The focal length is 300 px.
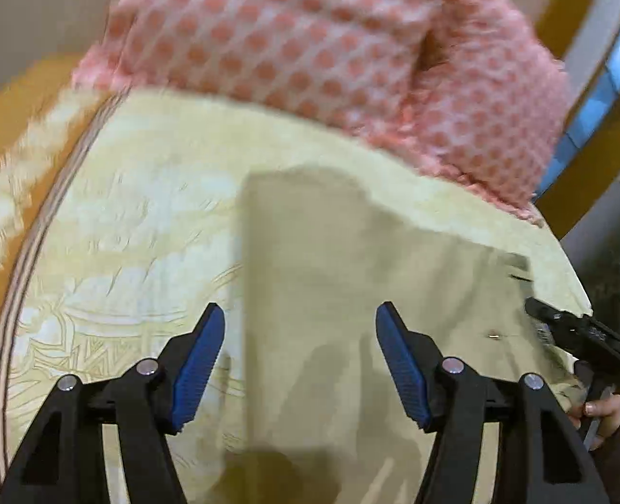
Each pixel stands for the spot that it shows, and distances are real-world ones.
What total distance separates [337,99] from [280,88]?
0.078m

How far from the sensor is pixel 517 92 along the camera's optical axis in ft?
1.235

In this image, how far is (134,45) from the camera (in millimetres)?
254

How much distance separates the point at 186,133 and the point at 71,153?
112mm

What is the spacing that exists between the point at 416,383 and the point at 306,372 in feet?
0.297

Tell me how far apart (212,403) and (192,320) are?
0.149 feet

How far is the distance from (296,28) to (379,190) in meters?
0.225

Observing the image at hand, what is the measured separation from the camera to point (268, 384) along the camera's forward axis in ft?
0.466

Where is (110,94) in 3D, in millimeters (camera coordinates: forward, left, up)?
(244, 226, 177)

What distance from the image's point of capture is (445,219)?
342mm

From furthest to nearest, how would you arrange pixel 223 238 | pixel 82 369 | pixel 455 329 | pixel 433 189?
pixel 433 189 → pixel 455 329 → pixel 223 238 → pixel 82 369

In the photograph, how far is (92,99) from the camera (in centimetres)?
22.5

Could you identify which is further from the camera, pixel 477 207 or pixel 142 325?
pixel 477 207

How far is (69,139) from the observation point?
17.9cm

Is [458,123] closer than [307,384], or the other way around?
[307,384]

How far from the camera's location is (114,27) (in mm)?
254

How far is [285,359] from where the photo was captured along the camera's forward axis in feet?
0.508

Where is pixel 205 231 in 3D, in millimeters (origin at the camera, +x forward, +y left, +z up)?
(186, 69, 13)

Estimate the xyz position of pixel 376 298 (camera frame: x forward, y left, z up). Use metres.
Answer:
(0.211, -0.048, -0.034)

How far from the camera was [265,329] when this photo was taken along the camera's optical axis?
0.162m

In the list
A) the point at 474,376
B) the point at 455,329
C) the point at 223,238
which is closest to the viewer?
the point at 474,376

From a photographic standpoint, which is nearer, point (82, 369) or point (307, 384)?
point (82, 369)

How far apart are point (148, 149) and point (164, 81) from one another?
0.507 feet
